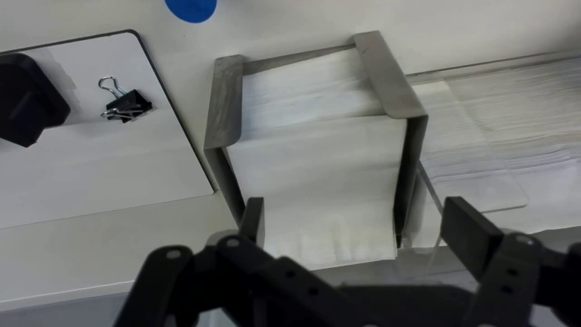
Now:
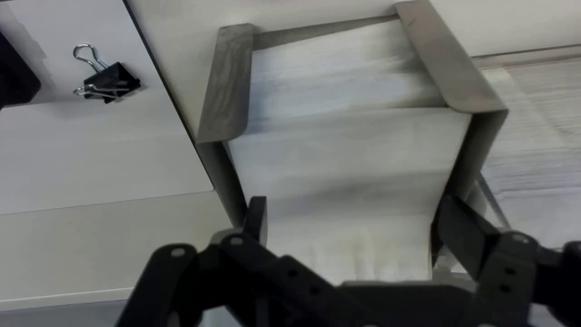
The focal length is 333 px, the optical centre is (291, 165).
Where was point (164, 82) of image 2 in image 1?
[171, 103]
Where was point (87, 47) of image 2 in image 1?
[109, 78]
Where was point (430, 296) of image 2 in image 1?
on the gripper
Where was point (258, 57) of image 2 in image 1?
[247, 81]
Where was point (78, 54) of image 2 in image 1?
[102, 84]
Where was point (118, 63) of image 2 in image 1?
[134, 90]
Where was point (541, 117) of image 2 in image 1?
[470, 119]
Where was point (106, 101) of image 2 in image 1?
[123, 121]
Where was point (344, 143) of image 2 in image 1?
[315, 145]
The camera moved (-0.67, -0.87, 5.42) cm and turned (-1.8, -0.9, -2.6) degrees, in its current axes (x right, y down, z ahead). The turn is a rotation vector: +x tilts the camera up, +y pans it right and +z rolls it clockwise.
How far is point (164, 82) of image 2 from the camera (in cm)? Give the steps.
Match in image 1: (171, 103)
Lens distortion: small
Corrected for the turn = (171, 103) rotated by (1.8, 0.9, 2.6) degrees = (179, 87)
Disparity in x = 179 − 164 = 15 px
Pixels from centre = 179 − 291 = -112 px
Depth = (focal length × move right − pixels from centre × move ahead) ÷ disparity = (333 × (-0.67) − (-112) × 5.42) ÷ 15 = (-223.11 − (-607.04)) ÷ 15 = 383.93 ÷ 15 = 25.6 cm
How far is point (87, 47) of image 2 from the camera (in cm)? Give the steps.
Match in image 1: (109, 78)
Lens distortion: small
Corrected for the turn = (109, 78) rotated by (1.8, 0.9, 2.6) degrees = (118, 59)
Disparity in x = 118 − 87 = 31 px
Pixels from centre = 118 − 291 = -173 px
Depth = (focal length × move right − pixels from centre × move ahead) ÷ disparity = (333 × (-0.67) − (-173) × 5.42) ÷ 31 = (-223.11 − (-937.66)) ÷ 31 = 714.55 ÷ 31 = 23.0 cm
